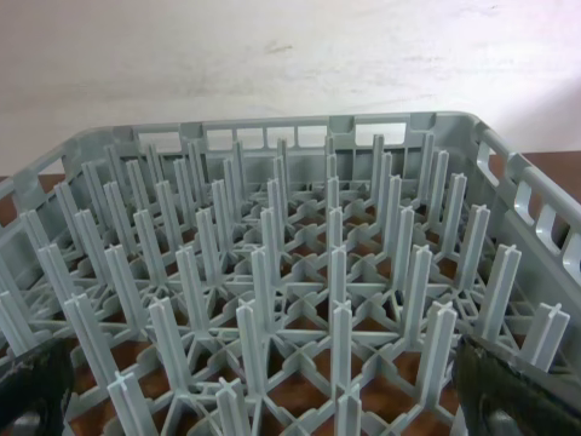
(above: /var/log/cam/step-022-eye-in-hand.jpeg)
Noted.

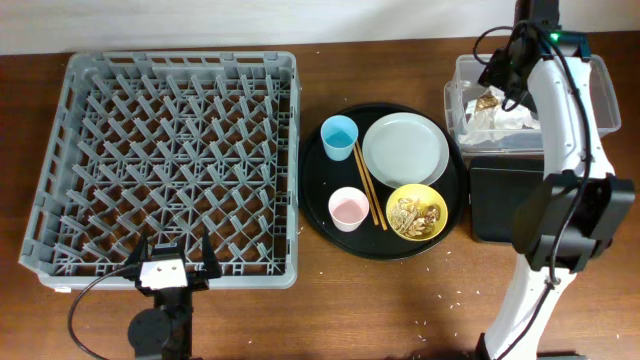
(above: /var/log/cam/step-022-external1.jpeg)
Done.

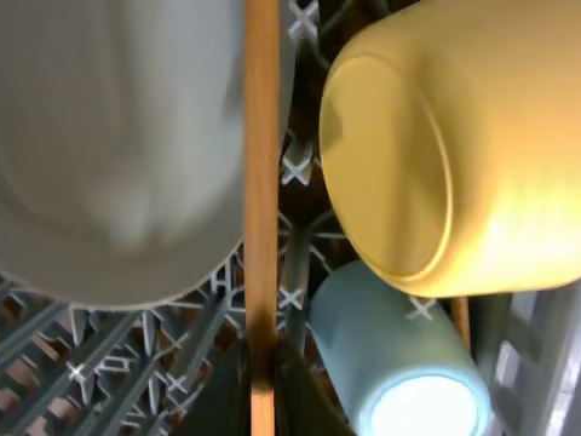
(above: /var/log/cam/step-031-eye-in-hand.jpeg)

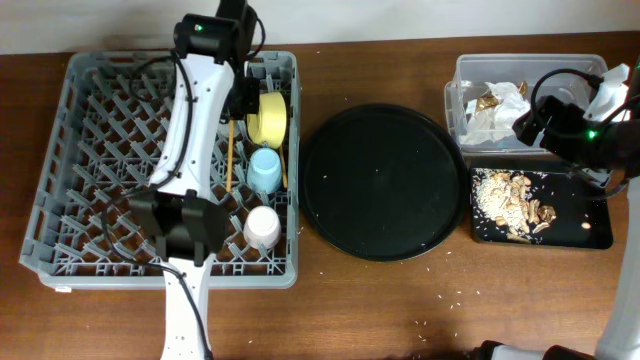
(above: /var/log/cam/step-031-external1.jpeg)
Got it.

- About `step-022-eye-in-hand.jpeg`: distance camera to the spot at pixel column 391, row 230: 37.2 cm
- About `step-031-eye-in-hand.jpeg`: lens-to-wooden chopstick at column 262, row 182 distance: 8.8 cm
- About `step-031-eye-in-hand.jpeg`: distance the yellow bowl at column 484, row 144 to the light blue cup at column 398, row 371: 9.6 cm
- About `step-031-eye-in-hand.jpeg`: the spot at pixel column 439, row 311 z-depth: 17.9 cm
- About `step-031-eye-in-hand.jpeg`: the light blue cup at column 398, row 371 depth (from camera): 15.5 cm
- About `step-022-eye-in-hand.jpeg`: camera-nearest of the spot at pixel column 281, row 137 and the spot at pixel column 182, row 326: the spot at pixel column 182, row 326
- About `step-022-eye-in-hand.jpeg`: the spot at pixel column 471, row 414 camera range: 9.0 cm
